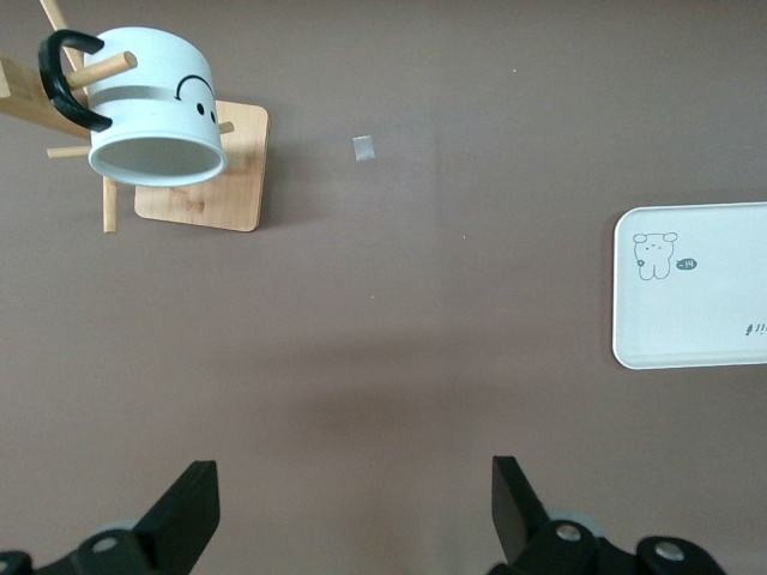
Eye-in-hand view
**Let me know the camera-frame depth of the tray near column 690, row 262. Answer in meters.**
About 0.62 m.

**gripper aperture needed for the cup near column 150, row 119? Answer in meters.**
About 0.10 m.

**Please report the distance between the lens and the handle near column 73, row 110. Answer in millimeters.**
About 294 mm.

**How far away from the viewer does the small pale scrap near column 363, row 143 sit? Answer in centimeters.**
About 60 cm.

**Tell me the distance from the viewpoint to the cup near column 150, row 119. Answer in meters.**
About 0.31 m.

